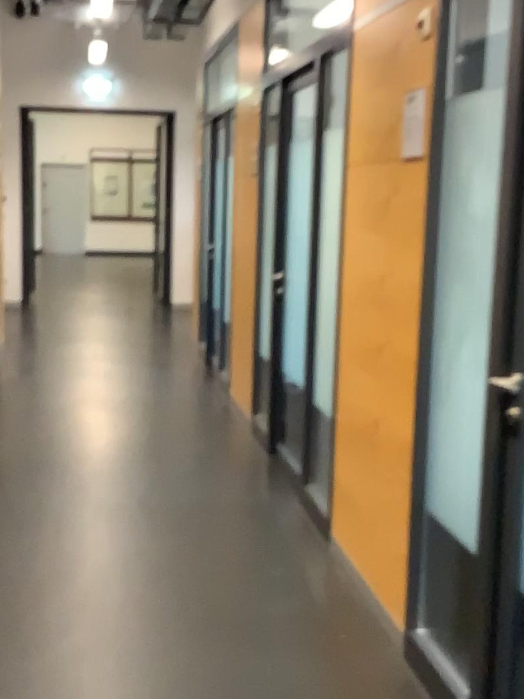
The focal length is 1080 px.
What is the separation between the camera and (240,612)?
3783 mm

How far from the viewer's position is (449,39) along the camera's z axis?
3.25 m

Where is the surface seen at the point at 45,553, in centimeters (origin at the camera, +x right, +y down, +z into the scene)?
(-87, 82, 430)

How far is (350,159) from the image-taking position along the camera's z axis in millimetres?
3751

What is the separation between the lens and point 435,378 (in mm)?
3200

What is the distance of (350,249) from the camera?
12.6ft

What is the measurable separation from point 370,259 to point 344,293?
0.27 m

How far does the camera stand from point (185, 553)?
4373mm

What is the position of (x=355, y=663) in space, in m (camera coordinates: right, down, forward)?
(0.30, 1.00, 3.43)

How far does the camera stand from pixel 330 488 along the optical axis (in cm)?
440

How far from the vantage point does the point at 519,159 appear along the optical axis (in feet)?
8.34

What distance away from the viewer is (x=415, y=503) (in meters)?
3.35

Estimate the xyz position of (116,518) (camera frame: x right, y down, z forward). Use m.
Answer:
(-0.65, 0.75, 4.78)
